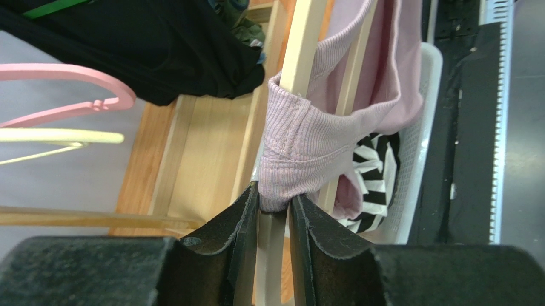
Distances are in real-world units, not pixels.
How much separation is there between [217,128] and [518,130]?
0.593 m

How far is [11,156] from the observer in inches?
22.41

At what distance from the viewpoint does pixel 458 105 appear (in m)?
0.483

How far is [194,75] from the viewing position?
549 millimetres

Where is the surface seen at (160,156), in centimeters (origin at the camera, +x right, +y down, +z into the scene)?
(-31.9, 0.2, 75.7)

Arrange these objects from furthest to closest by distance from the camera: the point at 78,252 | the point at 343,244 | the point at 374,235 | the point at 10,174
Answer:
1. the point at 10,174
2. the point at 374,235
3. the point at 343,244
4. the point at 78,252

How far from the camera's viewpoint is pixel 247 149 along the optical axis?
0.586 meters

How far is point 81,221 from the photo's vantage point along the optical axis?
1.287ft

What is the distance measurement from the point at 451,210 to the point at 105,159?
81.1 cm

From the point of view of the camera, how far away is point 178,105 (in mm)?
706

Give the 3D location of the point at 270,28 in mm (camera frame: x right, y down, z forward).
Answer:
(-15, -296, 640)

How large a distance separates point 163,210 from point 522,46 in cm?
79.6

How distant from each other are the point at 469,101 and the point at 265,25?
1.617 feet

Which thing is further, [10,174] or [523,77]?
[10,174]

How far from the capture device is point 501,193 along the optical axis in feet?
1.405

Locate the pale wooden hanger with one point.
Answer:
[307,38]

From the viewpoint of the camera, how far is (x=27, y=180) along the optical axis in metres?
0.596

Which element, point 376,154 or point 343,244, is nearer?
point 343,244
